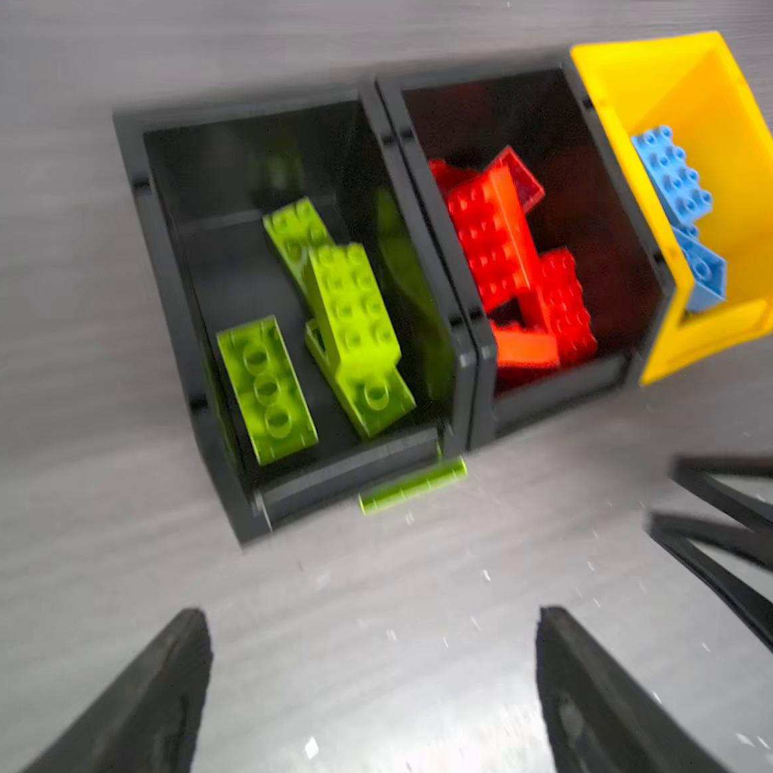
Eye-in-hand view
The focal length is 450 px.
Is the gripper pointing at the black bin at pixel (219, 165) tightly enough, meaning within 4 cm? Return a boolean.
false

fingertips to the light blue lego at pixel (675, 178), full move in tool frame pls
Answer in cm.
20.1 cm right; 6.7 cm up; 24.7 cm forward

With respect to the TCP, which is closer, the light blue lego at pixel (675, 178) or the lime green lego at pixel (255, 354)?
the lime green lego

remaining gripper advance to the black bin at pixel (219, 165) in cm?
about 19.0 cm

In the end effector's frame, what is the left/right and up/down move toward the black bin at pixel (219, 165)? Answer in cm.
7.1 cm left; 7.7 cm up

